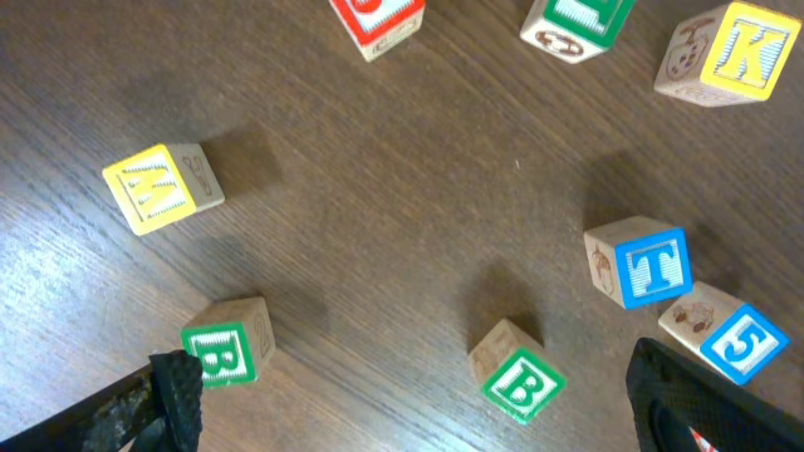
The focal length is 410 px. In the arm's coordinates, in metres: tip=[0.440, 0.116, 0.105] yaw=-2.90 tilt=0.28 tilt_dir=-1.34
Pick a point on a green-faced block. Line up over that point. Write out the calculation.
Green-faced block: pixel (228, 337)
Where the gripper would land: (400, 254)
Error right in the picture ~ -0.076 m
Error up in the picture ~ -0.032 m
Picture right, in the arm's axes = (cos(yaw), sin(yaw)) = (cos(-2.90), sin(-2.90)) = (-0.971, -0.239)
Picture up, in the arm's axes = (-sin(yaw), cos(yaw)) = (0.239, -0.971)
Move = error right * picture right + error up * picture up = -0.076 * (-0.971, -0.239) + (-0.032) * (0.239, -0.971) = (0.066, 0.049) m
Target = tip + move = (0.440, 0.116) + (0.066, 0.049) = (0.506, 0.165) m
Distance to move = sqrt(0.066**2 + 0.049**2) = 0.082 m
Lined up already (within 0.02 m)? 0.082 >= 0.02, so no
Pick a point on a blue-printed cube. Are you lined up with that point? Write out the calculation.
Blue-printed cube: pixel (637, 255)
Where the gripper would land: (400, 254)
Error right in the picture ~ 0.103 m
Error up in the picture ~ 0.009 m
Picture right, in the arm's axes = (cos(yaw), sin(yaw)) = (cos(-2.90), sin(-2.90)) = (-0.971, -0.239)
Picture up, in the arm's axes = (-sin(yaw), cos(yaw)) = (0.239, -0.971)
Move = error right * picture right + error up * picture up = 0.103 * (-0.971, -0.239) + 0.009 * (0.239, -0.971) = (-0.098, -0.033) m
Target = tip + move = (0.440, 0.116) + (-0.098, -0.033) = (0.342, 0.083) m
Distance to move = sqrt((-0.098)**2 + (-0.033)**2) = 0.103 m
Lined up (within 0.02 m)? 0.103 >= 0.02, so no
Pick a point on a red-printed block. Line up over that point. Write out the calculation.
Red-printed block: pixel (381, 20)
Where the gripper would land: (400, 254)
Error right in the picture ~ -0.008 m
Error up in the picture ~ 0.101 m
Picture right, in the arm's axes = (cos(yaw), sin(yaw)) = (cos(-2.90), sin(-2.90)) = (-0.971, -0.239)
Picture up, in the arm's axes = (-sin(yaw), cos(yaw)) = (0.239, -0.971)
Move = error right * picture right + error up * picture up = -0.008 * (-0.971, -0.239) + 0.101 * (0.239, -0.971) = (0.032, -0.096) m
Target = tip + move = (0.440, 0.116) + (0.032, -0.096) = (0.472, 0.020) m
Distance to move = sqrt(0.032**2 + (-0.096)**2) = 0.101 m
Lined up already (within 0.02 m)? 0.101 >= 0.02, so no
